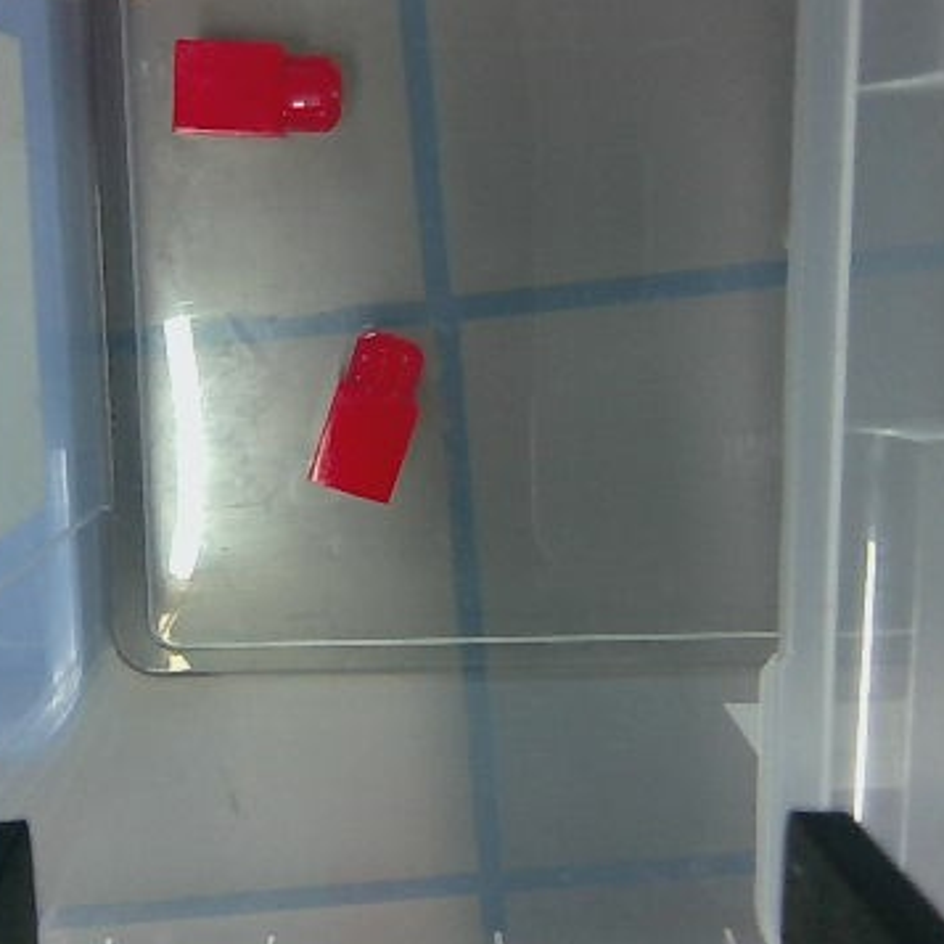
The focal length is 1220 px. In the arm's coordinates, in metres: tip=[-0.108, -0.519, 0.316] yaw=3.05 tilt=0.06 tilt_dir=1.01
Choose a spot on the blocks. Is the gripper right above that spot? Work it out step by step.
Blocks: at (371, 416)
Spot straight below the gripper: (360, 437)
Offset right in the picture ≈ 0.003 m
Offset up in the picture ≈ 0.007 m
Picture right, in the arm's axes = (cos(yaw), sin(yaw)) = (cos(3.05), sin(3.05)) = (-0.996, 0.091)
Picture up, in the arm's axes = (-sin(yaw), cos(yaw)) = (-0.091, -0.996)
Move = offset right × picture right + offset up × picture up = 0.003 × (-0.996, 0.091) + 0.007 × (-0.091, -0.996) = (-0.004, -0.007) m
New position = tip + move = (-0.108, -0.519) + (-0.004, -0.007) = (-0.112, -0.526) m
Length of the move = √((-0.004)² + (-0.007)²) = 0.008 m
Lined up (within 0.02 m)? 0.008 < 0.02, so yes
